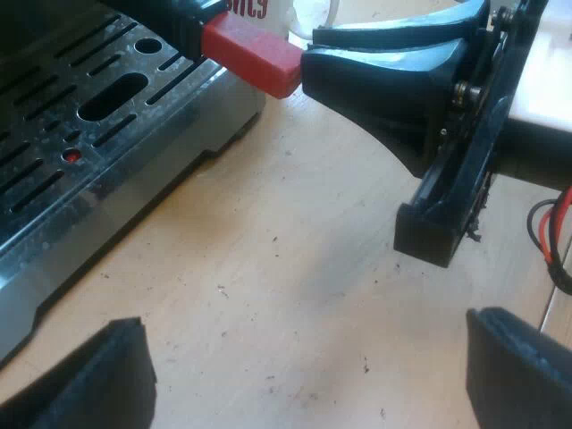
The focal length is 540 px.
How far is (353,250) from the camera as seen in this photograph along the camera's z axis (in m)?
0.370

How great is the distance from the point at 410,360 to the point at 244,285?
0.111 metres

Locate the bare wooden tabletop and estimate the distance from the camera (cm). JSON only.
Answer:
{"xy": [286, 269], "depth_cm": 35.3}

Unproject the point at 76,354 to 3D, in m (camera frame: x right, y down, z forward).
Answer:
(-0.040, 0.023, 0.100)

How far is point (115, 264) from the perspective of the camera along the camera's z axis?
13.40 inches

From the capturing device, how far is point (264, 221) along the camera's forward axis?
37.6 cm

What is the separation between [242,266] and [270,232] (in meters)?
0.034

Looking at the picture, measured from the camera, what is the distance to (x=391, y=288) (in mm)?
354

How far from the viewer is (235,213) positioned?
37.8 cm

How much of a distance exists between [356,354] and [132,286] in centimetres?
14.1

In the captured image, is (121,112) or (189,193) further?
(189,193)

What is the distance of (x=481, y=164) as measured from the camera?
184mm

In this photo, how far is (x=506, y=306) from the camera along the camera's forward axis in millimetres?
357

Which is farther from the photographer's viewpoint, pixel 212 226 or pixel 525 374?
pixel 212 226

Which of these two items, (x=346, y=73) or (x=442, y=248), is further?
(x=346, y=73)

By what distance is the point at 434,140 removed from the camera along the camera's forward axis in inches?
8.46

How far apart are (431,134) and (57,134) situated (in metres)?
0.227

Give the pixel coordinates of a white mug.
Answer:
[268,13]

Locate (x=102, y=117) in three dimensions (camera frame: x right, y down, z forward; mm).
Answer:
(-122, -71, 350)
